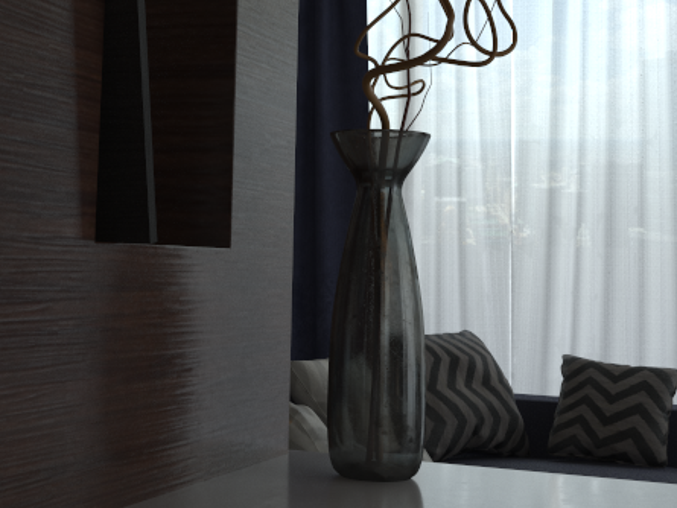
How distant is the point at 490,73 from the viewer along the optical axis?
576cm

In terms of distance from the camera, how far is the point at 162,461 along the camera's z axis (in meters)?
1.21

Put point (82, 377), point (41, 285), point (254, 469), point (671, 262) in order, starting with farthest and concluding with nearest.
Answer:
point (671, 262), point (254, 469), point (82, 377), point (41, 285)

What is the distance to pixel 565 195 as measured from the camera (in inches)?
223

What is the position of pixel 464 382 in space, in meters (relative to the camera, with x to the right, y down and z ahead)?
(0.43, 0.44, 4.81)

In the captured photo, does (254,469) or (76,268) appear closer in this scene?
(76,268)

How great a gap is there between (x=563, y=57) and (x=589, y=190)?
1.84 feet

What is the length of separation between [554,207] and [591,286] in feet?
1.16

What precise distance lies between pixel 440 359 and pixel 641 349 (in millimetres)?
1109

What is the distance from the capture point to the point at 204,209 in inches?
53.3

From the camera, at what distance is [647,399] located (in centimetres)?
479

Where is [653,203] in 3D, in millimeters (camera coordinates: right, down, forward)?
(1261, -213, 5550)

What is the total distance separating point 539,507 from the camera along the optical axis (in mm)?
1240

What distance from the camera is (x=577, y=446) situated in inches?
187

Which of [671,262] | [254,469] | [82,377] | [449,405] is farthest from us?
[671,262]

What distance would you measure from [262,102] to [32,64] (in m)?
0.46

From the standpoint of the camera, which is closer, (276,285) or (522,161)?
(276,285)

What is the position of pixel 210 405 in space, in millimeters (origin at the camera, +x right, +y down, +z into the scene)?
(-123, 144, 1310)

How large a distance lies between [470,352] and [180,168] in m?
3.63

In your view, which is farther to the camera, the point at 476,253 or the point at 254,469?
the point at 476,253

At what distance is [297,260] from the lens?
19.5 ft

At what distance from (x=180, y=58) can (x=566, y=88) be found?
444 centimetres

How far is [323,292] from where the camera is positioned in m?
5.88
